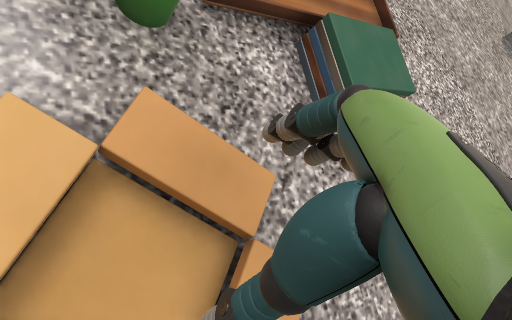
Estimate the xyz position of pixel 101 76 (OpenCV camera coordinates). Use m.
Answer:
(-0.122, -0.066, 0.270)

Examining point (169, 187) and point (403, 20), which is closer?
point (169, 187)

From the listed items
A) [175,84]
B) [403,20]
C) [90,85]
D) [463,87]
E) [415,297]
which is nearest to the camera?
[415,297]

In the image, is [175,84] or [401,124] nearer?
[401,124]

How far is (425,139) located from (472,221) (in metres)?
0.03

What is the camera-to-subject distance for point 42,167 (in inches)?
7.97

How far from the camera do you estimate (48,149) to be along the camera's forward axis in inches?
8.16

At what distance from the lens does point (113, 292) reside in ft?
0.73

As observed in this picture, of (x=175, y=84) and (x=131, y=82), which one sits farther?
(x=175, y=84)

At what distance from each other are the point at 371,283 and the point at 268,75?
0.805 feet

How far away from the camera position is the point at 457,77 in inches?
25.70

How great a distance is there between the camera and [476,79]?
70.2 cm

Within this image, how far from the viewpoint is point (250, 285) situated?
0.437 feet

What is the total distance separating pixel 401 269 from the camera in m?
0.08

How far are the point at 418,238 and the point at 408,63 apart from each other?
558mm

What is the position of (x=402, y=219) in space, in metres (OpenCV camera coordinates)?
(0.036, 0.014, 0.083)

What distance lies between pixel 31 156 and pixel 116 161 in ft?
0.17

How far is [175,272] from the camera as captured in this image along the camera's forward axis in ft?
0.81

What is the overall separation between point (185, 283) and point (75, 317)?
7.1cm

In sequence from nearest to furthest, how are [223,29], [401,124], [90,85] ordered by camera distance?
1. [401,124]
2. [90,85]
3. [223,29]

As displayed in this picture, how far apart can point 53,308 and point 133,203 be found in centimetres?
7.8

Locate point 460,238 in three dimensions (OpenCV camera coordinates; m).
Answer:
(0.043, 0.017, 0.072)

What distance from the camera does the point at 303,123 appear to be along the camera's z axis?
0.17 meters
